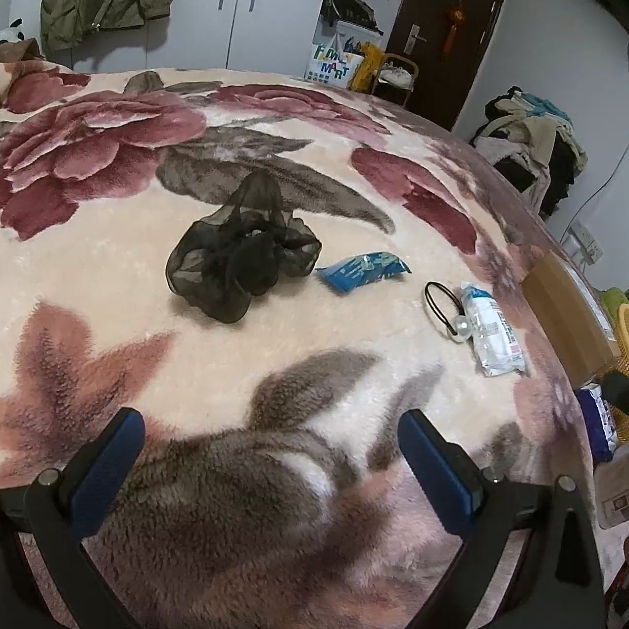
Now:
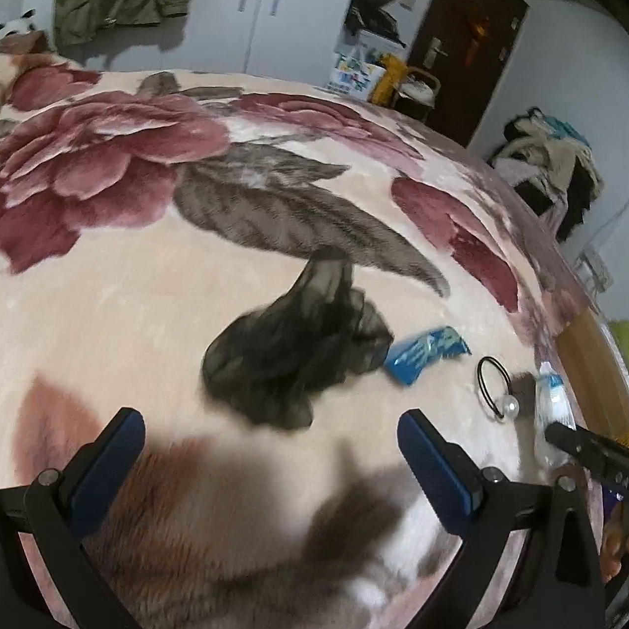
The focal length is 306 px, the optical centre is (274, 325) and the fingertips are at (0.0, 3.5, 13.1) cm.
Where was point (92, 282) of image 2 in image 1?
[88, 239]
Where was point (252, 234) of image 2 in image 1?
[220, 195]
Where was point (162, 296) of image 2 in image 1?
[145, 243]
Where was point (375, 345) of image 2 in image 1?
[304, 251]
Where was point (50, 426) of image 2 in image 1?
[49, 335]
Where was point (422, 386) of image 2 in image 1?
[362, 295]
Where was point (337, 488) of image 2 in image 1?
[278, 368]
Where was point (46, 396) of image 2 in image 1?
[47, 315]
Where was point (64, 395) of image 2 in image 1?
[62, 313]
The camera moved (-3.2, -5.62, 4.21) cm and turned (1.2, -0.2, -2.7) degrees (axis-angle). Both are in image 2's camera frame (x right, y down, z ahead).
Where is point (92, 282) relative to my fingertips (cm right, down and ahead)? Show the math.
Same point in image 1: (88, 239)
Lens distortion: too large to triangulate
Estimated depth ≈ 21.7 cm
Right of the camera ≈ -15.0 cm
Down from the camera ≈ -3.5 cm
Offset = (right, down, depth) - fingertips = (-15.0, -3.5, 21.7) - (0.0, 3.5, 13.1) = (-15.0, -7.0, 8.6) cm
Between the fingers? no
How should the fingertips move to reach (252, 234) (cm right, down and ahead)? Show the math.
Same point in image 1: (220, 195)
Lens distortion: too large to triangulate
Estimated depth ≈ 27.5 cm
Right of the camera ≈ -2.1 cm
Down from the camera ≈ -8.5 cm
Offset = (right, down, depth) - fingertips = (-2.1, -8.5, 27.5) - (0.0, 3.5, 13.1) = (-2.1, -12.0, 14.4) cm
Between the fingers? no
